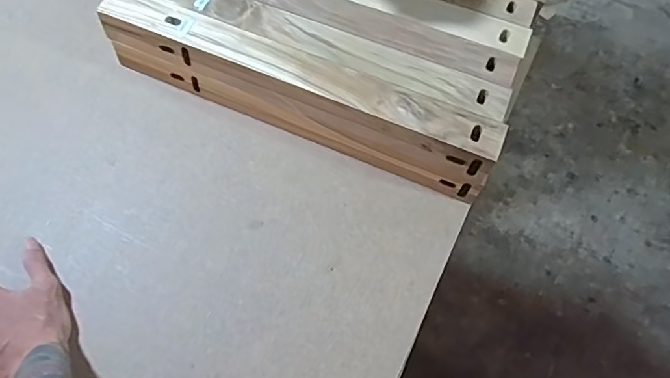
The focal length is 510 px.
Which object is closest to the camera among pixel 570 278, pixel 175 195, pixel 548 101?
pixel 175 195

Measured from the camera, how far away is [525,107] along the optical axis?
1.807m

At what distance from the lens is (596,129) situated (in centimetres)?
179.9

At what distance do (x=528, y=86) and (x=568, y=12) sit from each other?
1.408 feet

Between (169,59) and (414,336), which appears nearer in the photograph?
(414,336)

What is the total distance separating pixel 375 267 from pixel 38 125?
1.370ft

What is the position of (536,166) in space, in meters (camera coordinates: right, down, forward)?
(0.635, -0.071, 1.704)

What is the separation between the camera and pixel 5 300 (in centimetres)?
44.3

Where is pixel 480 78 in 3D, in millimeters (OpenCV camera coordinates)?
(148, -114, 544)

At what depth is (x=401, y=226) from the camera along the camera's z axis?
56.0cm

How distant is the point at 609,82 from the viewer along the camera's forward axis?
74.45 inches

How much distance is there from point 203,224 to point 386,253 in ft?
0.639

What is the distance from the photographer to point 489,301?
58.34 inches

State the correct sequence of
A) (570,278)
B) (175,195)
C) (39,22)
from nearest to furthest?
(175,195)
(39,22)
(570,278)

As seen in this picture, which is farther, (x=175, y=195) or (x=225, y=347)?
(x=175, y=195)

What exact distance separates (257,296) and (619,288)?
136.6 cm

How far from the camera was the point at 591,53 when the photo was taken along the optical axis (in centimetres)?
194.2

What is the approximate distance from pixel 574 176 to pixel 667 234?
30.0 centimetres

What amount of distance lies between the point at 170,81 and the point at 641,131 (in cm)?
171.9

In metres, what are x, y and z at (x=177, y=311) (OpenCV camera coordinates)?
(-0.154, 0.119, 0.490)

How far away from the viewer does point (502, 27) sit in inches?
22.87

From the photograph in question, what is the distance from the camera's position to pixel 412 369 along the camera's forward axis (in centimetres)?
137.6

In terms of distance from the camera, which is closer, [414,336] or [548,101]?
[414,336]
